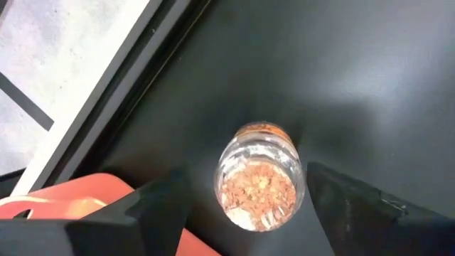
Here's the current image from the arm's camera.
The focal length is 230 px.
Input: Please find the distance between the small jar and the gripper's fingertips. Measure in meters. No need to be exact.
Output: 0.02 metres.
